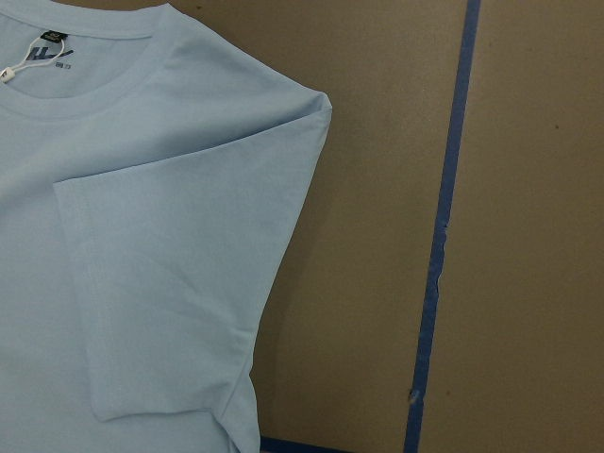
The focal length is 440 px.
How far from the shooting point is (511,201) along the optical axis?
32.7 centimetres

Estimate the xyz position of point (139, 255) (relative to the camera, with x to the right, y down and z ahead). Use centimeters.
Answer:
(-12.3, 2.3, 32.7)

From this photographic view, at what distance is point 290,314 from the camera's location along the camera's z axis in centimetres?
32.3

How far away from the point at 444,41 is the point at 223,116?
0.183m

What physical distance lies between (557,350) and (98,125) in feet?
1.259

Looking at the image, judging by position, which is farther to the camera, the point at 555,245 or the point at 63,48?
the point at 63,48

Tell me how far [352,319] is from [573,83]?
0.248 m

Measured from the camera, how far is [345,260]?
326mm

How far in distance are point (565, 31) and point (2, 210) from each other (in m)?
0.460

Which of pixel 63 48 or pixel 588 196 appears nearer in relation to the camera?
pixel 588 196

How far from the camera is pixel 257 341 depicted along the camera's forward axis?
1.054 ft

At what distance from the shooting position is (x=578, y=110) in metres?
0.332

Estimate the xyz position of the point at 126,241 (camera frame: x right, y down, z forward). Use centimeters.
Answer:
(-13.3, 1.2, 32.8)

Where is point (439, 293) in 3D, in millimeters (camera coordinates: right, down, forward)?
(100, 51, 321)

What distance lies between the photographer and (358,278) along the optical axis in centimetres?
32.4

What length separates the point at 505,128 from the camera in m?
0.333

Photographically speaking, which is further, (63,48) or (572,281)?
(63,48)

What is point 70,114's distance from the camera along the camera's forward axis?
1.131ft

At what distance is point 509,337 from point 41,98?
0.403 meters

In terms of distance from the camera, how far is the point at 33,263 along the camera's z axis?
33.0 cm

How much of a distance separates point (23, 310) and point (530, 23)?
44.8 centimetres
